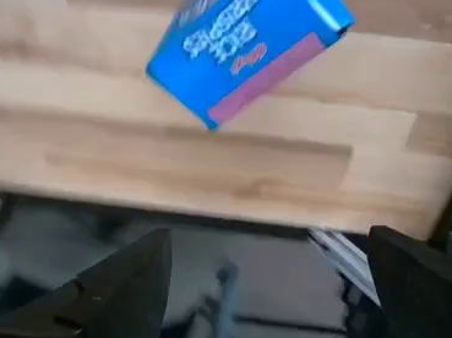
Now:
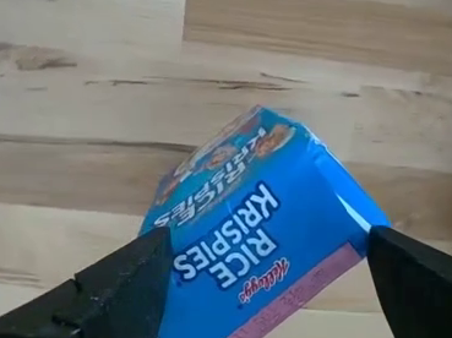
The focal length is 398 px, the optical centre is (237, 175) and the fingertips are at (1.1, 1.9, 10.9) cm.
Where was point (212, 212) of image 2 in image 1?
[213, 7]
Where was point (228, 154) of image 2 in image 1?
out of view
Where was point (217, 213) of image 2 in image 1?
[216, 8]
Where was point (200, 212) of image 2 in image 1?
[208, 7]
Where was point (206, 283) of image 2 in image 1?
[205, 60]
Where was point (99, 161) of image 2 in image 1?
out of view
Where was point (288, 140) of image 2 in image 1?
out of view
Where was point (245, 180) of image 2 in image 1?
out of view
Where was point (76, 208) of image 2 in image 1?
[137, 9]
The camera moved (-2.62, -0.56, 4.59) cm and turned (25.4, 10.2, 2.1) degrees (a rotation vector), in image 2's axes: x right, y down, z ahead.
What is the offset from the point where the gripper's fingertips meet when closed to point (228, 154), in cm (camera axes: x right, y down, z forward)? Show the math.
Same point in image 1: out of view, so can't triangulate
Depth by eye: about 13.9 cm
Right of the camera = (x - centre x) * depth / focal length = (228 - 237) * 13.9 / 398 = -0.3 cm
Down from the camera = (y - centre y) * depth / focal length = (154 - 175) * 13.9 / 398 = -0.7 cm
Offset = (right, down, depth) - fingertips = (-0.3, -0.7, 13.9) - (1.1, 1.9, 10.9) = (-1.4, -2.6, 3.0) cm
Between the fingers? no
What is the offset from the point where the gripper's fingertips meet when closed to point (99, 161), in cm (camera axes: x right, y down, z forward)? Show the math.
Same point in image 1: out of view, so can't triangulate
Depth by eye: about 22.1 cm
Right of the camera = (x - centre x) * depth / focal length = (99 - 237) * 22.1 / 398 = -7.7 cm
Down from the camera = (y - centre y) * depth / focal length = (161 - 175) * 22.1 / 398 = -0.8 cm
Offset = (right, down, depth) - fingertips = (-7.7, -0.8, 22.1) - (1.1, 1.9, 10.9) = (-8.8, -2.7, 11.2) cm
Between the fingers? no
